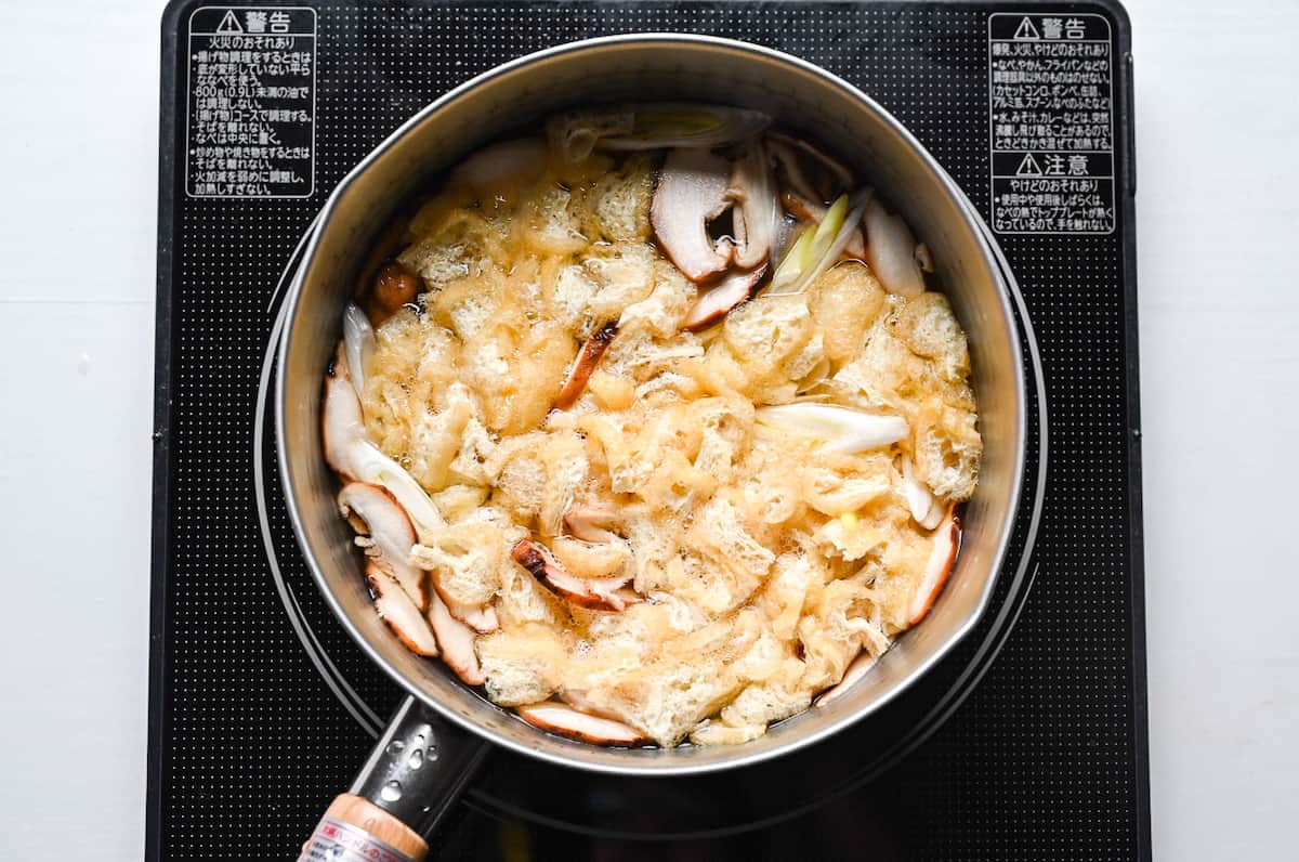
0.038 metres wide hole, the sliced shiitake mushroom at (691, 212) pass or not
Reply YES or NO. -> YES
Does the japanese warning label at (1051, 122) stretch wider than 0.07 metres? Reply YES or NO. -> NO
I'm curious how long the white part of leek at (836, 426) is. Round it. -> It comes to about 0.04 metres.
